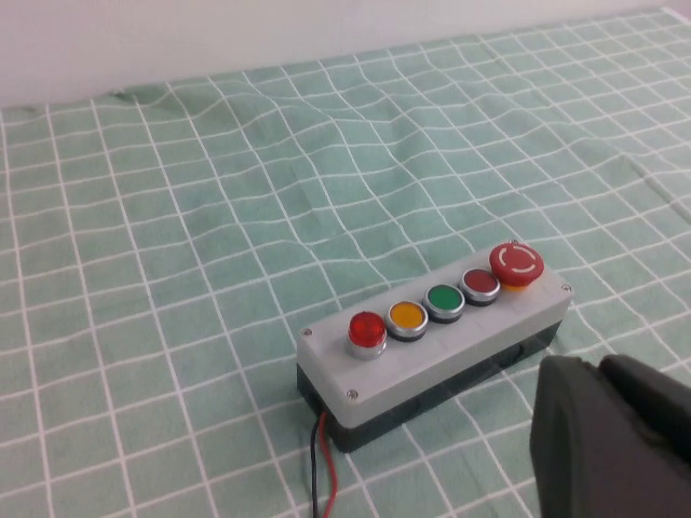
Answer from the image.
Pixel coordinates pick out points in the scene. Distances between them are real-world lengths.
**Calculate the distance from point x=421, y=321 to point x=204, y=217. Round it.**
11 inches

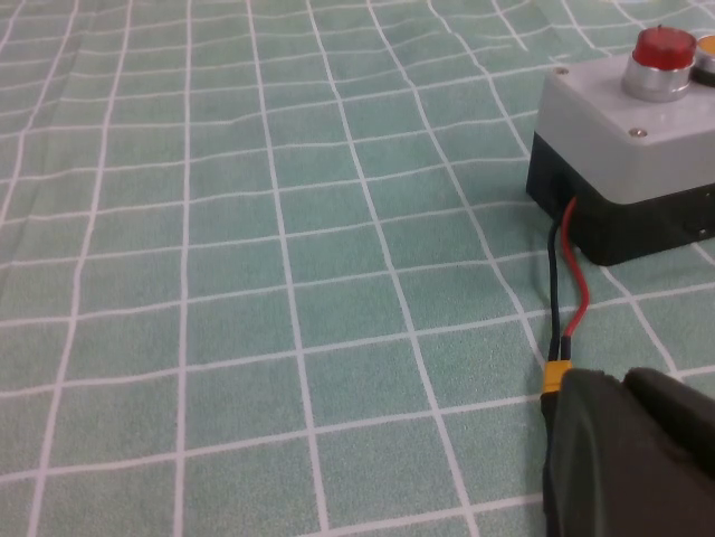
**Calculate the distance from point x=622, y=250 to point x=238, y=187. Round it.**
8 inches

